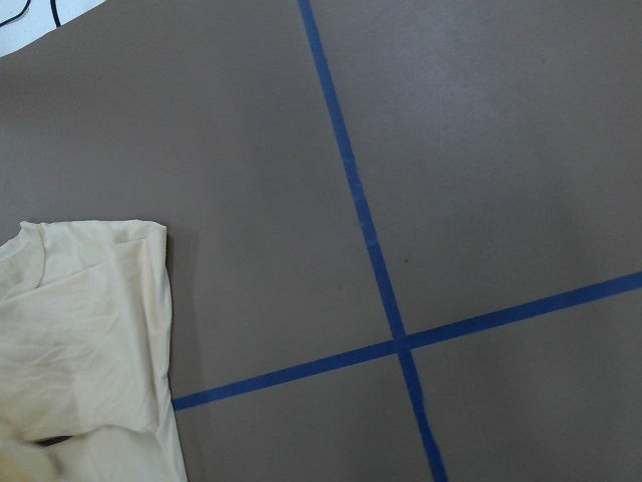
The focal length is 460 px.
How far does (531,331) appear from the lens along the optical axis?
31.6 cm

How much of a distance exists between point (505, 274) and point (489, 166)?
0.079 m

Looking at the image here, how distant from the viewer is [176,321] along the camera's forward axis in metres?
0.397

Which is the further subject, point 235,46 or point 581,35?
point 235,46

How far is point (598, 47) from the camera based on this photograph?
0.326 m

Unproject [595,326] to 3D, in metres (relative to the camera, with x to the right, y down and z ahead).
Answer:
(0.181, 0.058, 0.305)

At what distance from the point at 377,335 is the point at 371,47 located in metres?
0.230

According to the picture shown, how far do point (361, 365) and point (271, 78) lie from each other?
0.822 ft

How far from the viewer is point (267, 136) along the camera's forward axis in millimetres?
395

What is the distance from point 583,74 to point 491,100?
63 mm

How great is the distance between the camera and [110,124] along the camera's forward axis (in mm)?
447

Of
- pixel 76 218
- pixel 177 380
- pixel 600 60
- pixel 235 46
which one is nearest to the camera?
pixel 600 60

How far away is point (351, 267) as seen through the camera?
358mm

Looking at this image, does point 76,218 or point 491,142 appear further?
point 76,218

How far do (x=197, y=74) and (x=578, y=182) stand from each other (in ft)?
1.082

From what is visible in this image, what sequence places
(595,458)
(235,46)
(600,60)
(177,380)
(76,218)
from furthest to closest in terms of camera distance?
(76,218) → (235,46) → (177,380) → (600,60) → (595,458)

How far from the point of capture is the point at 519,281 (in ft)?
1.056

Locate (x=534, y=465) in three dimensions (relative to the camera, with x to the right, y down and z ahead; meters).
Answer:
(0.141, 0.150, 0.305)

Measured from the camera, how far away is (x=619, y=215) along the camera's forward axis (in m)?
0.309

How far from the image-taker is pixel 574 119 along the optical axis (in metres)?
0.325

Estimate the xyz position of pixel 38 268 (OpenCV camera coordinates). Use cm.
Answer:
(-27.5, 2.8, 45.0)

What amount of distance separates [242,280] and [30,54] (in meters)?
0.354

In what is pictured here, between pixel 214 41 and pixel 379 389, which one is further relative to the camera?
pixel 214 41
